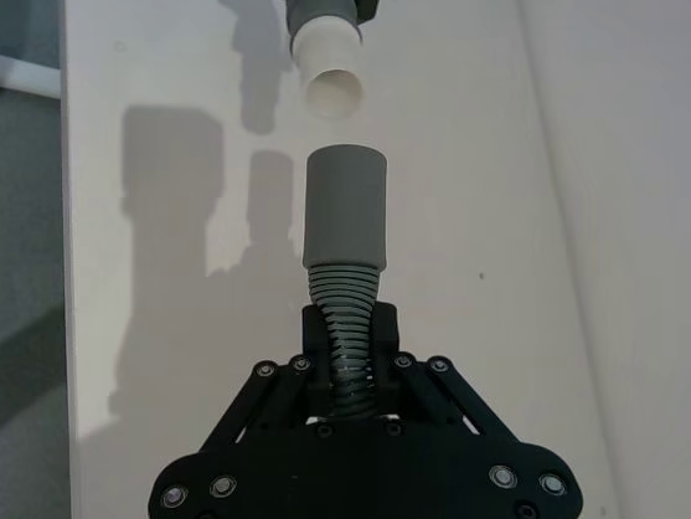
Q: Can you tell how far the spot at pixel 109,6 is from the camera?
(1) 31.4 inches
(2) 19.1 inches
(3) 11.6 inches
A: 3
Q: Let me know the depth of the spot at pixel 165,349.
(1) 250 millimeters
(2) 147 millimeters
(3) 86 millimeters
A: 1
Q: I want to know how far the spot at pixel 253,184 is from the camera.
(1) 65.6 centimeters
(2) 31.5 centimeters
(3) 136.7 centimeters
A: 2
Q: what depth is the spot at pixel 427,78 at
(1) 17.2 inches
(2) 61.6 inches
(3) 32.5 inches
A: 1
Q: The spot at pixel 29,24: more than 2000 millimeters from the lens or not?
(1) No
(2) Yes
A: 1
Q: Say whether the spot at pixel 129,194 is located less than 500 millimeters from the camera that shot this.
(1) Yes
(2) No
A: 1
